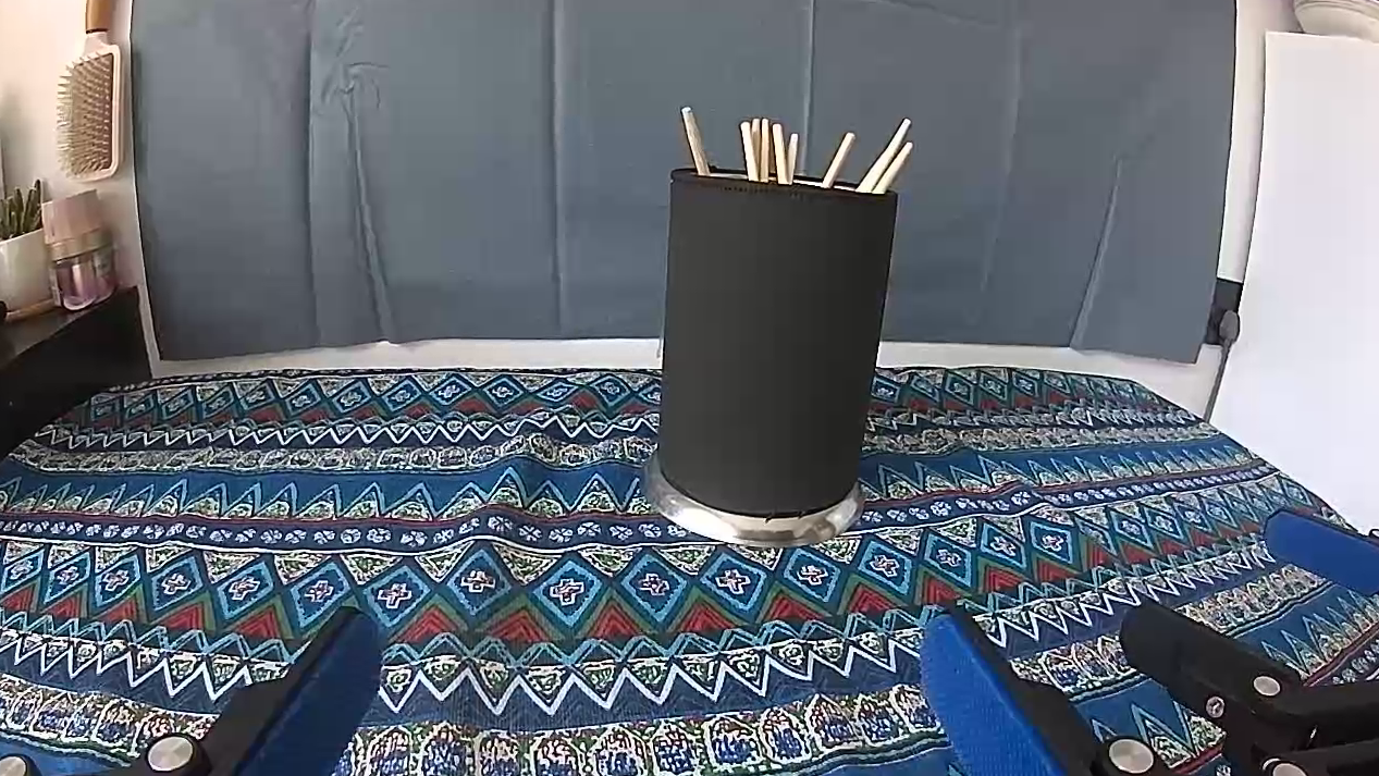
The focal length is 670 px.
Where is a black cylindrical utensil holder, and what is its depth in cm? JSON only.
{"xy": [776, 348], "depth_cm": 28.2}
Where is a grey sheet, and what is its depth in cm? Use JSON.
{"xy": [684, 44], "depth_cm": 45.7}
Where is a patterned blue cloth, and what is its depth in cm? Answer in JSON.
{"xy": [542, 620], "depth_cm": 25.7}
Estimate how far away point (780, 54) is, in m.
0.468
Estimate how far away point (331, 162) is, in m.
0.462
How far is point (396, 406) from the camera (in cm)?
43.2
